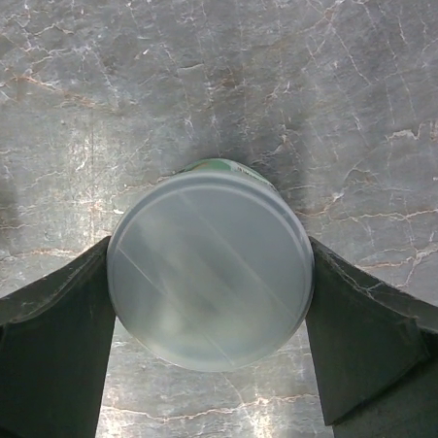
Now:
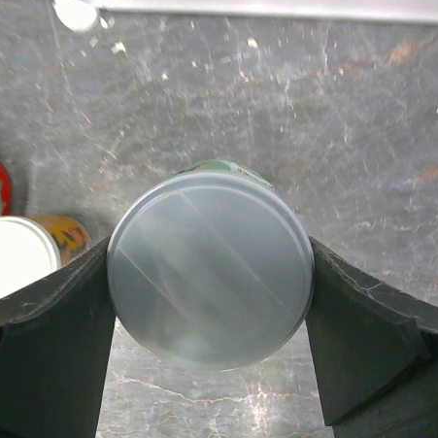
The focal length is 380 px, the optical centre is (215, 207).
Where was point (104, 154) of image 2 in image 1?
out of view
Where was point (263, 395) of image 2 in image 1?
[263, 401]
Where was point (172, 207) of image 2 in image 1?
moved
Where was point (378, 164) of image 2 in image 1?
[424, 25]
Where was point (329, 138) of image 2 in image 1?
out of view
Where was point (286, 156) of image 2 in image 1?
[264, 30]
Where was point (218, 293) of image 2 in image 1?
moved
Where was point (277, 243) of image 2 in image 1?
moved
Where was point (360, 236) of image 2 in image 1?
[397, 155]
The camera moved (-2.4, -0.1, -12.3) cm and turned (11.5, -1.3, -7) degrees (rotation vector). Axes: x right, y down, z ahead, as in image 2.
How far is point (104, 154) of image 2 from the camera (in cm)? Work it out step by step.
Match in image 1: out of view, so can't triangulate
Depth ≈ 31.8 cm
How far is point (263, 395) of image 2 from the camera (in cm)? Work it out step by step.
Match in image 1: (263, 401)
Lens distortion: small
With the camera's turn undone = (263, 401) rotated by (-11.5, 1.3, 7) degrees = (247, 516)
Shift in y = 516 - 395 = 121 px
Pixels from centre = 516 - 207 = 309 px
Depth = (focal length · move down - pixels from centre · move ahead) / shift = (380 · (-0.1) - 309 · (-12.3)) / 121 = (-38 - (-3800.7)) / 121 = 3762.7 / 121 = 31.1 cm
